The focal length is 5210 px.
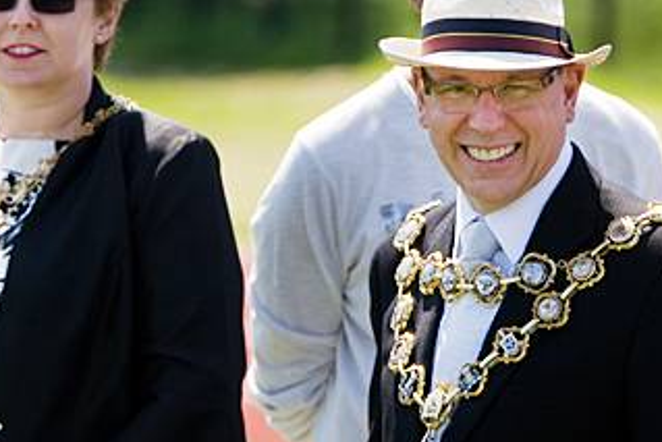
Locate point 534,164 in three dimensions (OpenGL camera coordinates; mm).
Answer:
(295, 81, -7555)

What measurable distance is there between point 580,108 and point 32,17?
1495 millimetres

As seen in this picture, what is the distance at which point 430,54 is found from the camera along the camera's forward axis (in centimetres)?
769

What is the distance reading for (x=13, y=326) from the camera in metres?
9.02

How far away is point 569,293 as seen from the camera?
743 centimetres

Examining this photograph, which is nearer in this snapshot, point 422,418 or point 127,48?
point 422,418

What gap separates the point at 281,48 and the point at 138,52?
2132mm

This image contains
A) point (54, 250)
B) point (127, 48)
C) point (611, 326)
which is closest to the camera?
point (611, 326)

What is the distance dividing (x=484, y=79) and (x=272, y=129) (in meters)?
42.2

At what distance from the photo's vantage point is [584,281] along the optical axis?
742 cm

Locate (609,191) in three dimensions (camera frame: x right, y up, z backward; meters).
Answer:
(0.41, 0.04, -7.68)

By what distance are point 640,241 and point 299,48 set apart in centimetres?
5647

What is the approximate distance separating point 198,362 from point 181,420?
0.12 metres

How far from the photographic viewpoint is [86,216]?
9102 mm

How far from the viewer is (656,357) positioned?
7.21m

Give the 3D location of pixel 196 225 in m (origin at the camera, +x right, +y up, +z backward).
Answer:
(-0.24, -0.01, -9.14)

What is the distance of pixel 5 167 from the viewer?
9414 mm

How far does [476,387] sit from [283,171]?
3.09 m

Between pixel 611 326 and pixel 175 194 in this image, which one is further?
pixel 175 194

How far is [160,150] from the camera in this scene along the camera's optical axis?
9.23 meters

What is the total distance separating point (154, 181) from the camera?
30.0ft

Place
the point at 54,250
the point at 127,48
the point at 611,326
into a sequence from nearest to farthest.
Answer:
the point at 611,326 < the point at 54,250 < the point at 127,48

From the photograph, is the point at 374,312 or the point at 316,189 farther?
the point at 316,189
